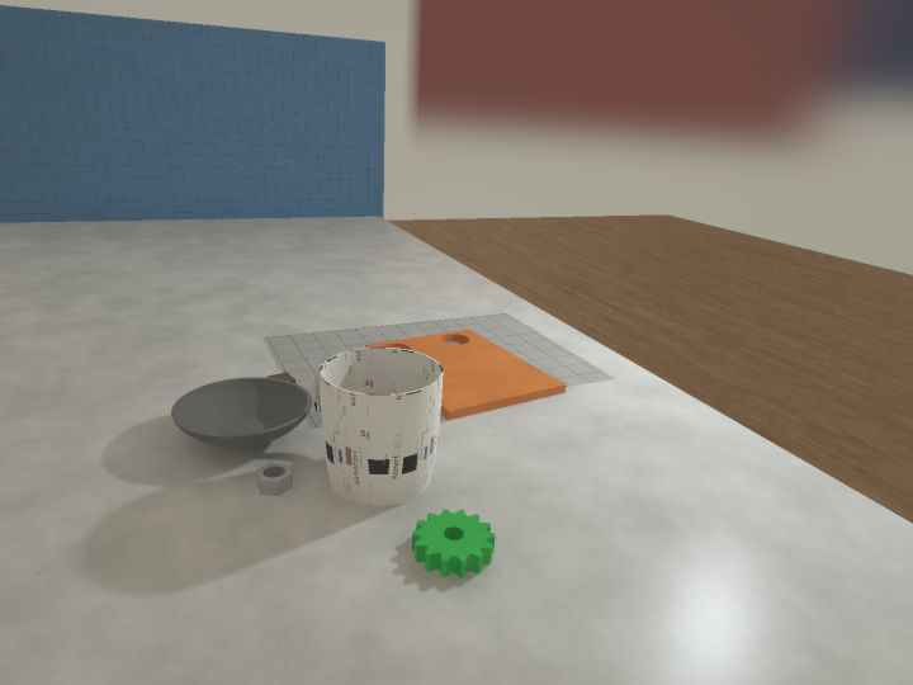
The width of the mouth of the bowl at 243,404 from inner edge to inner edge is 11.2 cm.
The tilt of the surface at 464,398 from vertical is 90°.
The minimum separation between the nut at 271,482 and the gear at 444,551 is 11.6 cm.
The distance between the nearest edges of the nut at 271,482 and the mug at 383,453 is 2.8 cm.
